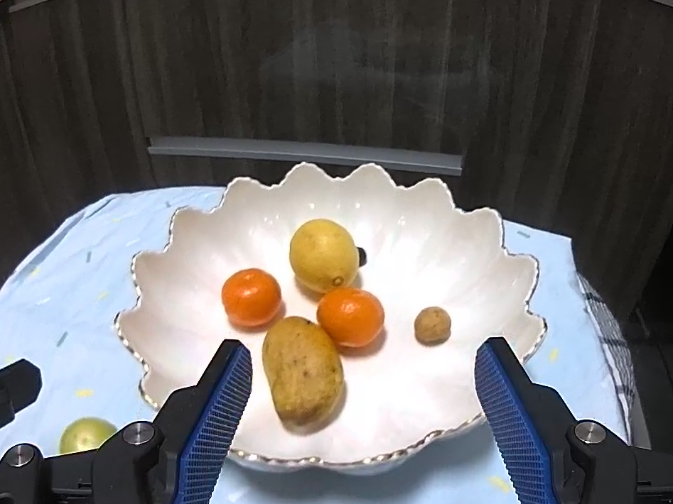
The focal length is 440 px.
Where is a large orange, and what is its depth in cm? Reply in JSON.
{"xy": [350, 316], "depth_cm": 28.7}
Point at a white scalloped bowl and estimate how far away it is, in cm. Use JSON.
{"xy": [409, 393], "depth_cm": 27.5}
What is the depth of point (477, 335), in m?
0.298
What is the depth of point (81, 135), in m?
0.775
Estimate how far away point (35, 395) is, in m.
0.130
